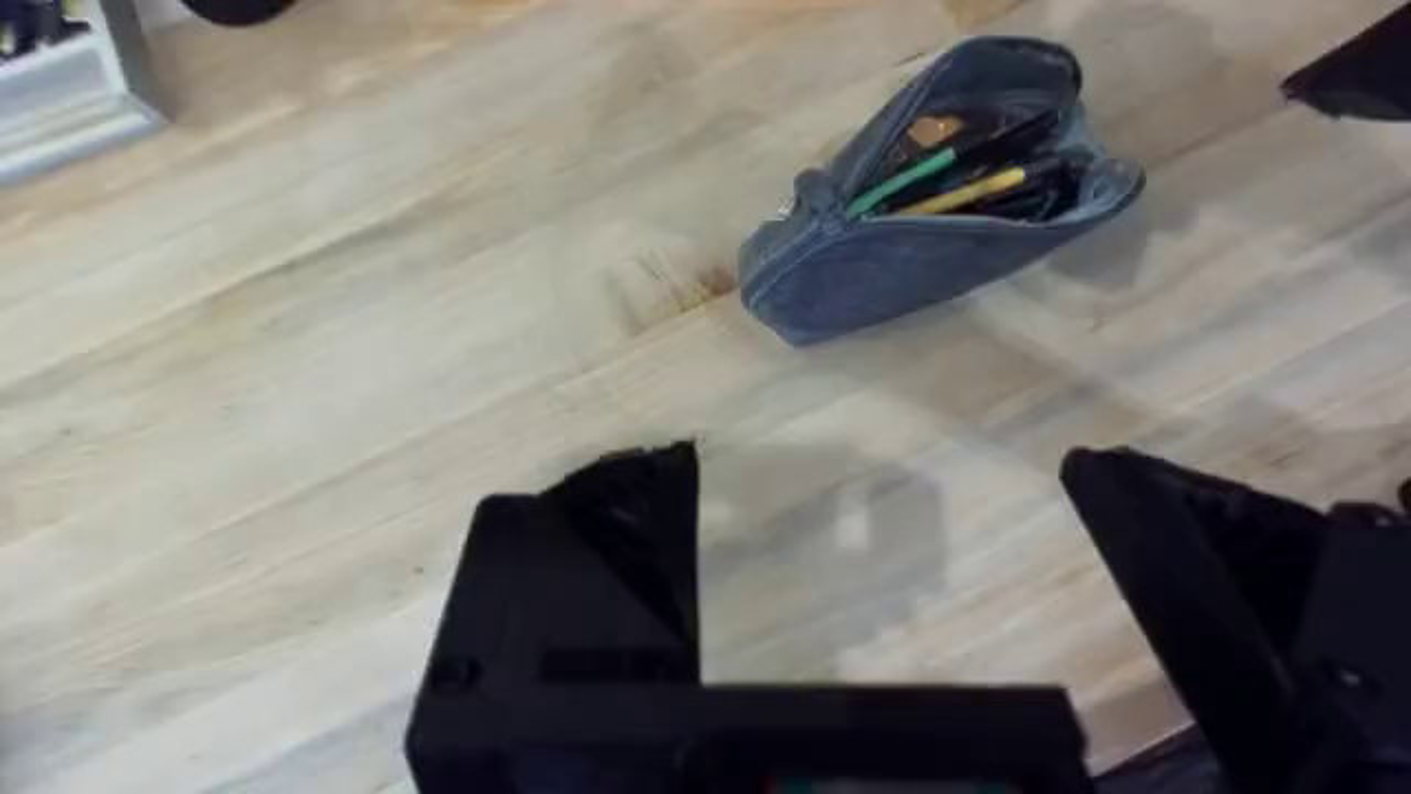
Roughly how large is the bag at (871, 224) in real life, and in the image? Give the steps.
Real span ≈ 23.8 cm
Edges: (741, 301), (1080, 103)
Apparent span = √((1080 - 741)² + (301 - 103)²) = 393 px
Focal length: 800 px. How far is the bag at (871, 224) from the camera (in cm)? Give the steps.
Distance from the camera = focal length · real span / apparent span = 800 · 23.8 / 393 = 48.4 cm
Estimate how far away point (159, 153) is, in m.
0.514
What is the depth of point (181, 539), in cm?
48.5
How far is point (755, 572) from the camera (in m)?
0.488
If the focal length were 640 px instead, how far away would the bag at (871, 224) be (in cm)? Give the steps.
Distance from the camera = focal length · real span / apparent span = 640 · 23.8 / 393 = 38.8 cm
